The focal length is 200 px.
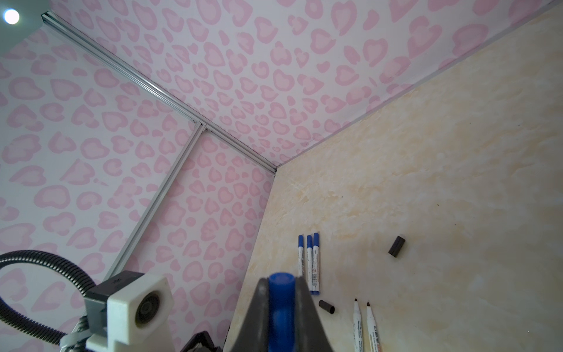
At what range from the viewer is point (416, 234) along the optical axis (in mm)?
341

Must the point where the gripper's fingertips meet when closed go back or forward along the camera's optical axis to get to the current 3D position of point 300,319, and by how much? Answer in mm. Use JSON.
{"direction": "back", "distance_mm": 26}

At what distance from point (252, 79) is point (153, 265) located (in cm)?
67.6

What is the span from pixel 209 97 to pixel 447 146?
75.9 cm

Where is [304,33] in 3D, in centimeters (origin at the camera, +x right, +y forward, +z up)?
(6.5, 50.9, 34.6)

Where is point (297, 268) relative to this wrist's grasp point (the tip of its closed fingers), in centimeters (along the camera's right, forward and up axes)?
(4.9, 44.0, -18.2)

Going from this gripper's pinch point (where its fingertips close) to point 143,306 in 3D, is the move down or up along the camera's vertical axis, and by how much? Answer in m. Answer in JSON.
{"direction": "down", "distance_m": 0.034}

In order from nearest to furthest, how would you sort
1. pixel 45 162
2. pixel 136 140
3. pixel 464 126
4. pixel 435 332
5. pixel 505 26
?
pixel 435 332, pixel 464 126, pixel 505 26, pixel 45 162, pixel 136 140

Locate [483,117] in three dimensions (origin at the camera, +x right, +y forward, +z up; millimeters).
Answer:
(352, 341, 96)

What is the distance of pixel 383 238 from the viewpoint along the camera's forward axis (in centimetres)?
38.4

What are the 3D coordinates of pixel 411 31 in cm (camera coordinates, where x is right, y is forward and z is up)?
(29.7, 44.5, 30.7)

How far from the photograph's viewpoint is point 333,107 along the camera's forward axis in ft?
2.152

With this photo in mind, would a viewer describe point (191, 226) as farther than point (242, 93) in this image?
Yes

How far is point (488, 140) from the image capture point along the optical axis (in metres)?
0.318

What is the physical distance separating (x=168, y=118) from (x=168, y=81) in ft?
0.427

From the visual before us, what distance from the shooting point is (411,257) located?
0.330 metres

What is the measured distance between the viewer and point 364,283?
0.374 meters

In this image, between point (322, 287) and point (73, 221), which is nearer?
point (322, 287)

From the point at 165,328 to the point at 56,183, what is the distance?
720mm

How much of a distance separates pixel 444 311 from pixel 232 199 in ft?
2.500

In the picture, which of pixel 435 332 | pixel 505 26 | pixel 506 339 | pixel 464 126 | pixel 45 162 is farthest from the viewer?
pixel 45 162

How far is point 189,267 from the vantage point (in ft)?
2.383

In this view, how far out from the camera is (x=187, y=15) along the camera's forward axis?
55.6 cm

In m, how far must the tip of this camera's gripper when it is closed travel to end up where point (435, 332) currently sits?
0.310

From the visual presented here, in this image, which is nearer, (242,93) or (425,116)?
(425,116)

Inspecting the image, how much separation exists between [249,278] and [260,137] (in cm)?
53.5

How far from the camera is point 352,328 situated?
354 millimetres
